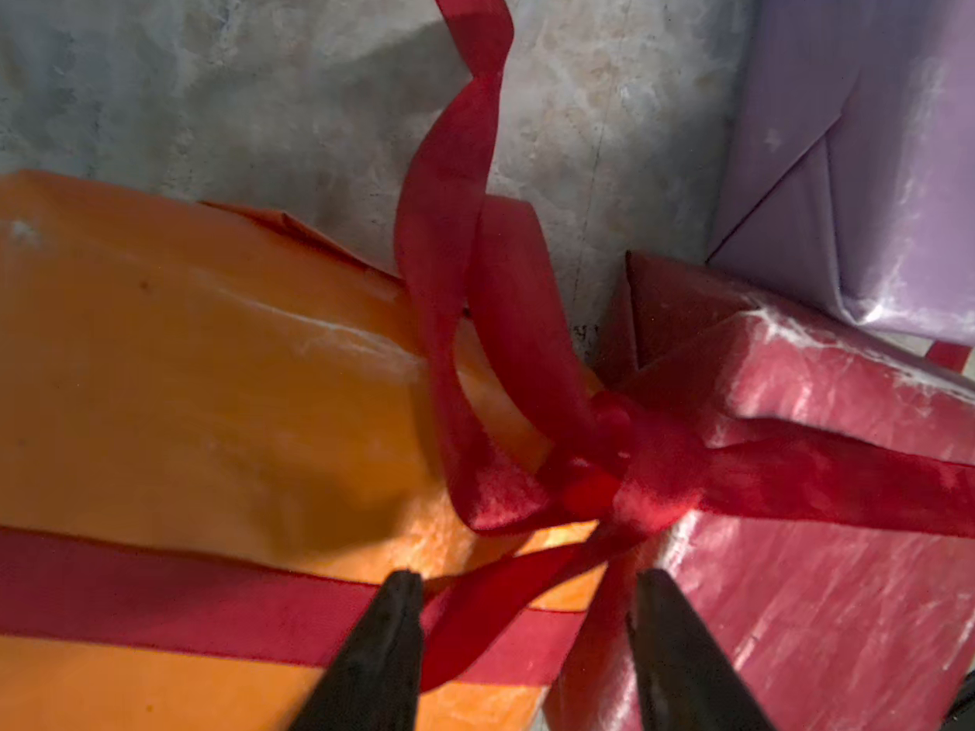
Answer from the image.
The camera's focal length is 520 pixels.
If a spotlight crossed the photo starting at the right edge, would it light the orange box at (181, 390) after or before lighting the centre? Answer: After
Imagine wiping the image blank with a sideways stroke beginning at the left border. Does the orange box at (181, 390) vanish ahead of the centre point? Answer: Yes
